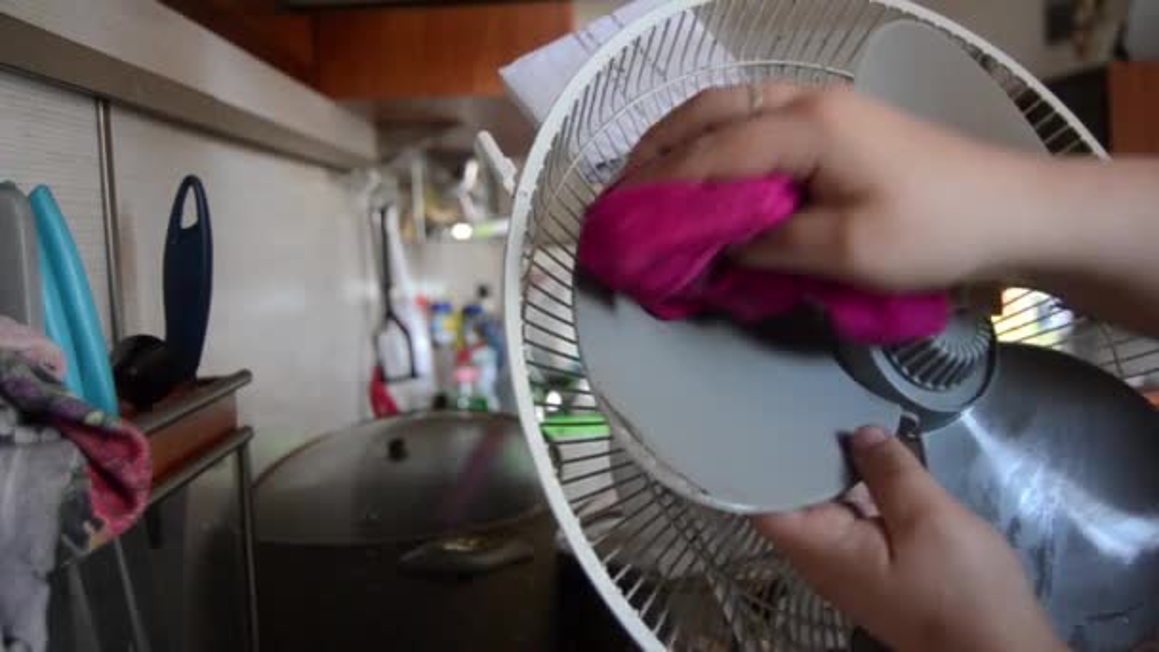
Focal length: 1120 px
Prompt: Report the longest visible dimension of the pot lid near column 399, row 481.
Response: approx. 278 mm

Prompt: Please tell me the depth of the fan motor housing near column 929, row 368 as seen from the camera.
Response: approx. 648 mm

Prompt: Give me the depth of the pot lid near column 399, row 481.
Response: approx. 1126 mm

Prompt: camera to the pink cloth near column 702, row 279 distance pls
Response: approx. 569 mm

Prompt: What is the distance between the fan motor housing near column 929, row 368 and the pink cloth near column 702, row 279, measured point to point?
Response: approx. 168 mm

